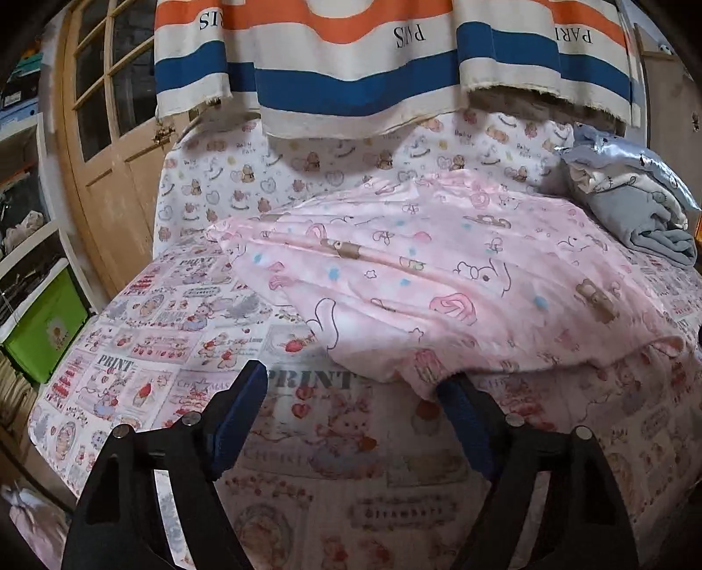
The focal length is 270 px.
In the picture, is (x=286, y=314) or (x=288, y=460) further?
(x=286, y=314)

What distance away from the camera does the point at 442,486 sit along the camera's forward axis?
85mm

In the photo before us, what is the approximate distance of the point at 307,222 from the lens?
0.941 ft

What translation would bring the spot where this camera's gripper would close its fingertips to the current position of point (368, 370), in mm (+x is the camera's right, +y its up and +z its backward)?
(9, -4, 0)

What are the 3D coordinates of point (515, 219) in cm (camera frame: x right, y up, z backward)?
(20.1, 9.0, -27.4)

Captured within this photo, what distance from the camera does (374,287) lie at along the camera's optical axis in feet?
0.577

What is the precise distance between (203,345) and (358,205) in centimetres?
24.0

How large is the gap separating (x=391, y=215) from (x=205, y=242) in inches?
9.93

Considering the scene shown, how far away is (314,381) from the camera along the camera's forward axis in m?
0.132

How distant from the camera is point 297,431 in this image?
0.109 metres

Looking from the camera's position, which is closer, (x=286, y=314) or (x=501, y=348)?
(x=501, y=348)

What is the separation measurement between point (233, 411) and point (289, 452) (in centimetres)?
4.0

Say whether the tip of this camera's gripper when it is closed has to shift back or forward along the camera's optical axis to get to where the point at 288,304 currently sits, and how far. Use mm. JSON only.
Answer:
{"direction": "forward", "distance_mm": 55}

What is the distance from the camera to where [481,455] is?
65 mm

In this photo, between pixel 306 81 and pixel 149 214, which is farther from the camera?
pixel 149 214

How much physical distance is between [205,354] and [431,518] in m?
0.160

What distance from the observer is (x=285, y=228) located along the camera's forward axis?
281 mm

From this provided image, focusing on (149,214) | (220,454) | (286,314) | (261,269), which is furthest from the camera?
(149,214)

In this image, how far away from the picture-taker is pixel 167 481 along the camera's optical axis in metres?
0.087

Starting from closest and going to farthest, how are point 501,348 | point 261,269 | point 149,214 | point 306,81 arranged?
1. point 501,348
2. point 261,269
3. point 306,81
4. point 149,214

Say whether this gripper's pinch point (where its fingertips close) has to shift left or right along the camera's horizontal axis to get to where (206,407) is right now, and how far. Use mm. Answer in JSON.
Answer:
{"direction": "left", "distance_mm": 49}

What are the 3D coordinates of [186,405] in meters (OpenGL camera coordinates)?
(-0.095, -0.065, -0.125)

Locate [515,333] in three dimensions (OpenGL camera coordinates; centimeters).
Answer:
(9.4, -2.3, -13.2)

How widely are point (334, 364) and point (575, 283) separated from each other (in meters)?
0.191

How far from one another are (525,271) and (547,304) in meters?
0.038

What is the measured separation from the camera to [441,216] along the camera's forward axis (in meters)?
0.279

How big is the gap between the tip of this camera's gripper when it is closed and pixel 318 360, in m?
0.021
